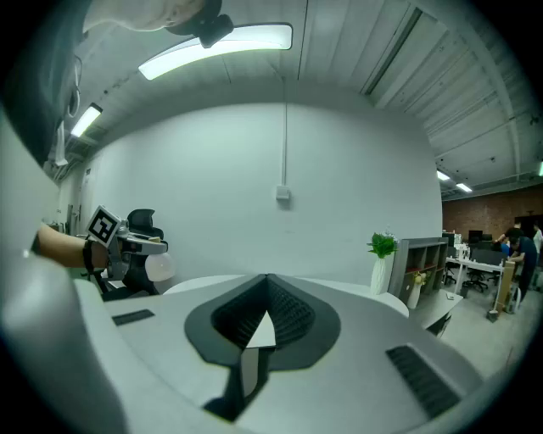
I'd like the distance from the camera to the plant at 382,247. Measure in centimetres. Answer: Maybe 52.5 cm.
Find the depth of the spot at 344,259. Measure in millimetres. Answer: I'd say 833 mm.
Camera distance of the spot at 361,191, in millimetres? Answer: I'd say 855 mm.
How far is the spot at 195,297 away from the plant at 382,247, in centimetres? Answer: About 77.3 cm.
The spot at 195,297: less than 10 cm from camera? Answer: yes
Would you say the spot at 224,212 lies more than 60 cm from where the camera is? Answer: yes
